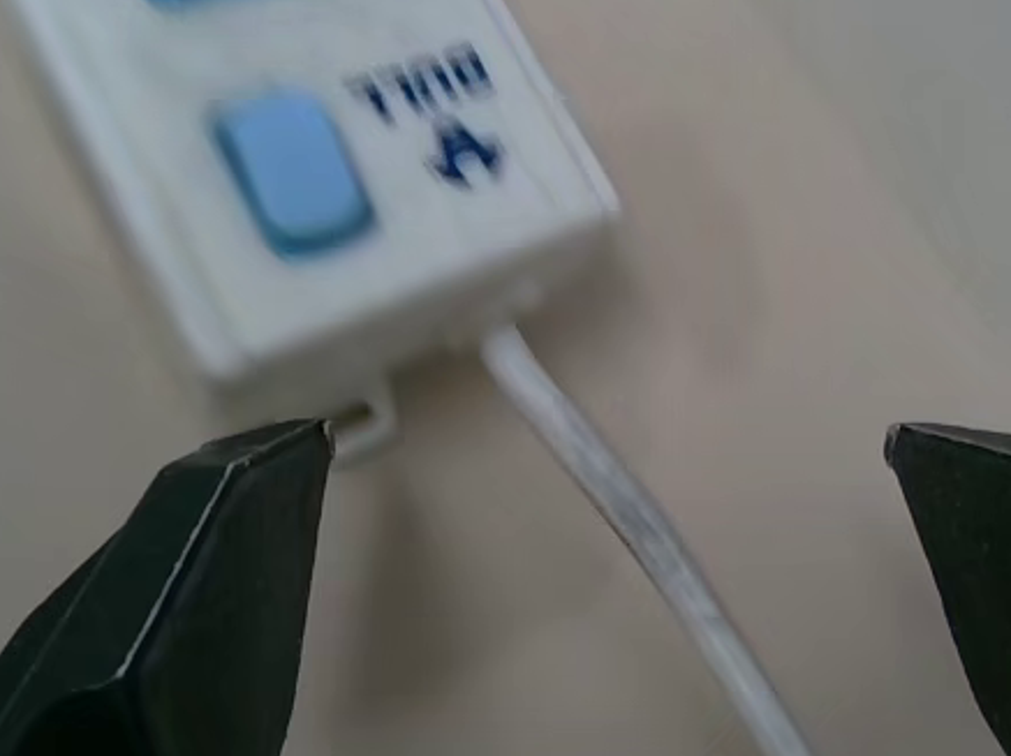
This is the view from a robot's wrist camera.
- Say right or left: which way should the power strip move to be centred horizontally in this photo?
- right
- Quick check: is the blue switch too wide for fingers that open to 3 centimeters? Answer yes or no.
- no
